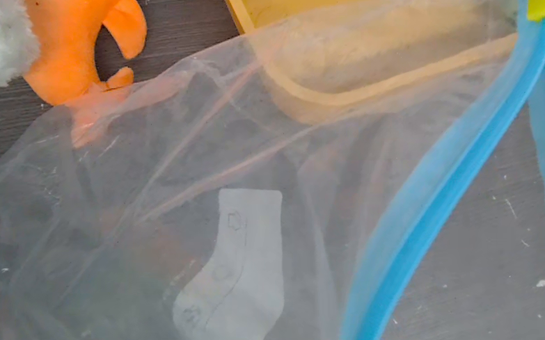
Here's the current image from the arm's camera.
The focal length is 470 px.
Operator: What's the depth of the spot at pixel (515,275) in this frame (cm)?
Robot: ~34.0 centimetres
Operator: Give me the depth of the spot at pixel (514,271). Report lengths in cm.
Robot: ~34.1 centimetres
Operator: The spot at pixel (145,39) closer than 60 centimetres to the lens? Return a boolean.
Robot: True
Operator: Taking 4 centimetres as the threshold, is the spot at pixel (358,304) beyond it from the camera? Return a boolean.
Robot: True
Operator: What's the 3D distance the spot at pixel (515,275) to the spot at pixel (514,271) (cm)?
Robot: ~0.3 centimetres
